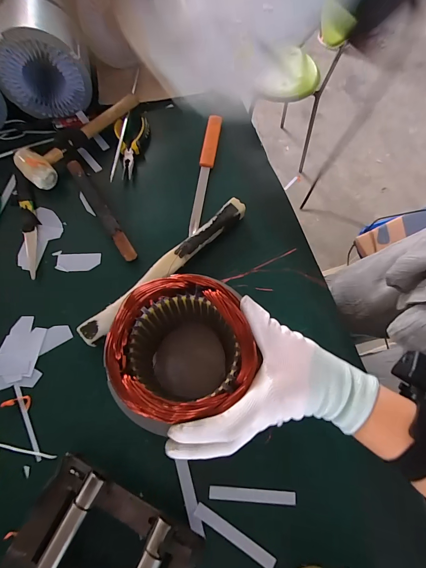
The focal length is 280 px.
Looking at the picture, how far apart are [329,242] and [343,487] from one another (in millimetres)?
1144

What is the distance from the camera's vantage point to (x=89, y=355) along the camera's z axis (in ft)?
1.415

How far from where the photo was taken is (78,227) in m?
0.493

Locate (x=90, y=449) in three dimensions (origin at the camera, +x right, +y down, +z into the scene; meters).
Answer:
(-0.169, 0.227, 0.389)

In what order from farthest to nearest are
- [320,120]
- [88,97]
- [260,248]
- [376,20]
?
[320,120]
[88,97]
[260,248]
[376,20]

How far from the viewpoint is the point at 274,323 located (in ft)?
0.882

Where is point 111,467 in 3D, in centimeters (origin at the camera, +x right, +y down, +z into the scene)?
(-13.6, 24.7, 37.9)

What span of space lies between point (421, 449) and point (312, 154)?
1.686 metres

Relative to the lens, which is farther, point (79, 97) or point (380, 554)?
point (79, 97)

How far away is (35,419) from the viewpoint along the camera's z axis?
387mm

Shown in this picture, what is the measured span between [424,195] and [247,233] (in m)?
1.518

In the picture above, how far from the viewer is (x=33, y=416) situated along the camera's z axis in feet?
1.272

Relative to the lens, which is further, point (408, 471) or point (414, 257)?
point (414, 257)

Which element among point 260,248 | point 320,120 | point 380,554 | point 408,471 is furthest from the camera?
point 320,120

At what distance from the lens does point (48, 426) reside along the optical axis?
1.273 feet

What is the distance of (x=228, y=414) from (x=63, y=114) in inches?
26.13

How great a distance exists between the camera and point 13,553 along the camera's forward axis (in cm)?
31.5

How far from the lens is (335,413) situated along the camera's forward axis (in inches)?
10.19

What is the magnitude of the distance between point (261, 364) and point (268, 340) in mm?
24

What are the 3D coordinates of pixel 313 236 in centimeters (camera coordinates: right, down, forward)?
(48.5, -23.0, 136.8)

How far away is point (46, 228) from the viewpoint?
19.33 inches

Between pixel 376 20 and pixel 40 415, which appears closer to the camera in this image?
pixel 376 20

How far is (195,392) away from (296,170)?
4.658ft
